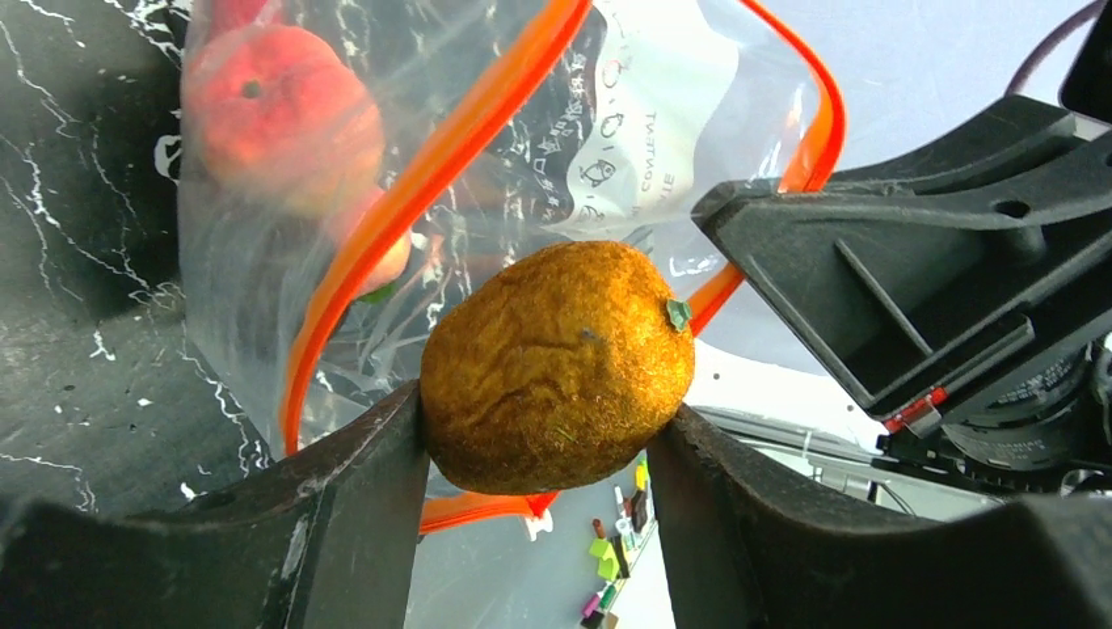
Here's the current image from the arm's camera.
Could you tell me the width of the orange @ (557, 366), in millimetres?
63 mm.

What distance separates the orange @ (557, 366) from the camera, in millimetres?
108 mm.

